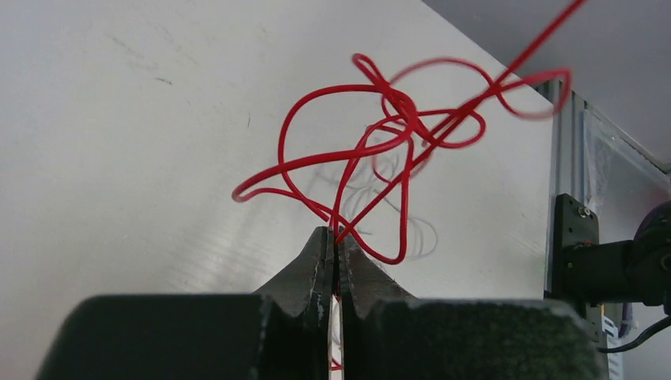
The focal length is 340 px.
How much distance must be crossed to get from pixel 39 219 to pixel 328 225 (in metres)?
0.190

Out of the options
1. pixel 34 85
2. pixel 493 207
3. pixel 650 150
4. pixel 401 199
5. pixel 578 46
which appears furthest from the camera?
pixel 650 150

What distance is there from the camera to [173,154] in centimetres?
25.0

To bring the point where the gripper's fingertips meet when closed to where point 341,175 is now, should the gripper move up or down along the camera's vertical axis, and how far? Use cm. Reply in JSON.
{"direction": "up", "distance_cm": 3.4}

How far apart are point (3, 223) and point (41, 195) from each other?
2.3 cm

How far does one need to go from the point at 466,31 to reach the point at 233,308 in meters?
0.575

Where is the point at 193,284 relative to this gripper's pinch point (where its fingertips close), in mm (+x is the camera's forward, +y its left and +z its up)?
(79, 97, -43)

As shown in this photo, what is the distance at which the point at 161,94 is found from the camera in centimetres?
26.0

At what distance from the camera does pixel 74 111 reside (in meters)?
0.231

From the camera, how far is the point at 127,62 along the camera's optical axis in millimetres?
257

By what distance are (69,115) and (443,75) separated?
36.5 centimetres

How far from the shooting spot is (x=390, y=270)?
296 millimetres

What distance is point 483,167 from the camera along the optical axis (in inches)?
15.23

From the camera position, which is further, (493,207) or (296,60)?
(493,207)

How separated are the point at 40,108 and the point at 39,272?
108 millimetres

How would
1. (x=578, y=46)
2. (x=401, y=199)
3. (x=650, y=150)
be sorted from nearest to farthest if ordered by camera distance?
(x=401, y=199)
(x=578, y=46)
(x=650, y=150)

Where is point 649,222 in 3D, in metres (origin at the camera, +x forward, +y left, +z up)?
(0.327, -0.298, -0.028)

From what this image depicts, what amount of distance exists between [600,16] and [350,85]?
14.37 inches

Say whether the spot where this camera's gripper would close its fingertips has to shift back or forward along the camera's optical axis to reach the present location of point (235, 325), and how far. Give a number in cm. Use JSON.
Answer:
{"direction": "back", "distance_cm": 11.8}

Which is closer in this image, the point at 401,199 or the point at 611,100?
the point at 401,199

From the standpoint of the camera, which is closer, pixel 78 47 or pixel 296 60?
pixel 78 47

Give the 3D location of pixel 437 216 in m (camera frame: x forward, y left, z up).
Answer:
(0.337, -0.096, -0.023)

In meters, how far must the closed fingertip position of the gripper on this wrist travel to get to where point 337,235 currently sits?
0.019

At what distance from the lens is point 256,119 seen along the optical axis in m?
0.287

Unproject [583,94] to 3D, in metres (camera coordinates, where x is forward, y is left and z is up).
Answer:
(0.540, -0.387, 0.157)

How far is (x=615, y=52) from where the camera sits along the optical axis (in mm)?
474

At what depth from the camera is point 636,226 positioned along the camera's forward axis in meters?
0.492
